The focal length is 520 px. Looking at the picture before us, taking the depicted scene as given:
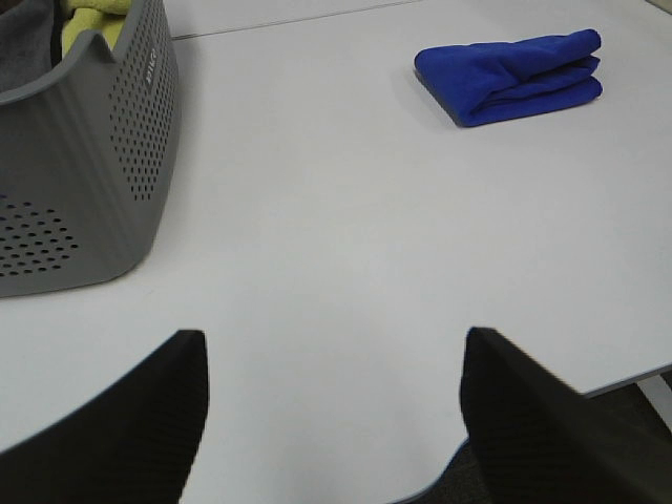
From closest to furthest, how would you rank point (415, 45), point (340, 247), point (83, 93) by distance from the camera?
1. point (83, 93)
2. point (340, 247)
3. point (415, 45)

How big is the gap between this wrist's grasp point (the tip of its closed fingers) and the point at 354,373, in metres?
0.26

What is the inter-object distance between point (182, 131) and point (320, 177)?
164 millimetres

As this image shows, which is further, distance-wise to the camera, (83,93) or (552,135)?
(552,135)

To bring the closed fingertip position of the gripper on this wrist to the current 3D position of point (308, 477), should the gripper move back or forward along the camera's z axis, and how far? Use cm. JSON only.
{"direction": "forward", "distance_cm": 20.8}

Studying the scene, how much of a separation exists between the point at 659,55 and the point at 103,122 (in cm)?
61.0

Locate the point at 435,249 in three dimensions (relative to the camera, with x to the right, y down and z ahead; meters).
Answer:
(0.086, 0.017, 0.442)

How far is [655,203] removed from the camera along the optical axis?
0.47 metres

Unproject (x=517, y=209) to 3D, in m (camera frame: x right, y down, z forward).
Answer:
(0.165, -0.018, 0.468)

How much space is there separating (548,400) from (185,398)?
6.7 centimetres

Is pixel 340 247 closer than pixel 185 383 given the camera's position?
No

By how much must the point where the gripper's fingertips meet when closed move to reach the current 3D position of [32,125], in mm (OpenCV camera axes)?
(-170, -90, 174)

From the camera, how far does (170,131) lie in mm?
506

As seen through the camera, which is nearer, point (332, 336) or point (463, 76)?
point (332, 336)

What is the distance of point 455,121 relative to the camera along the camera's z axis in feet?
1.80

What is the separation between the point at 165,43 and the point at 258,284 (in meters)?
0.26

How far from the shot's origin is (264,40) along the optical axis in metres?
0.66

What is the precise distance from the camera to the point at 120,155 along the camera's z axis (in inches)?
14.87

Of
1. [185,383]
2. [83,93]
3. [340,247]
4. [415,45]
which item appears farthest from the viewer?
[415,45]

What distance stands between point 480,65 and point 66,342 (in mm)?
453

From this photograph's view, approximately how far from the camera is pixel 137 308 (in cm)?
41.2

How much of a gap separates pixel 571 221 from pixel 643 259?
0.205 feet

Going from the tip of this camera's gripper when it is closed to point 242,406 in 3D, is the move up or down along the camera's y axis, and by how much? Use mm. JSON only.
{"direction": "down", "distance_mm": 91}

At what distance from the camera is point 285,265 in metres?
0.43

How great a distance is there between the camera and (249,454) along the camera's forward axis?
339 millimetres

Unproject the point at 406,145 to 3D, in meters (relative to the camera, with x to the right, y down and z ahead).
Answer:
(0.074, -0.085, 0.526)

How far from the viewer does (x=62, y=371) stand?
14.93 inches
